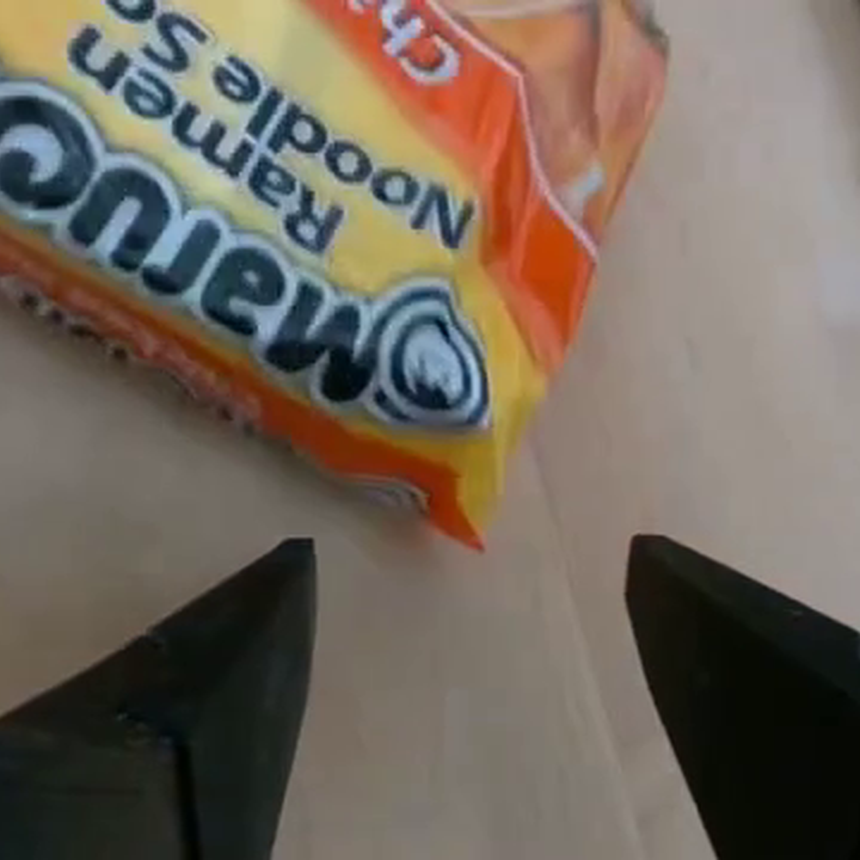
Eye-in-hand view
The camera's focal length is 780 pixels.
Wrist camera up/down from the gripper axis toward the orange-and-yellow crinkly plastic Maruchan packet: Up
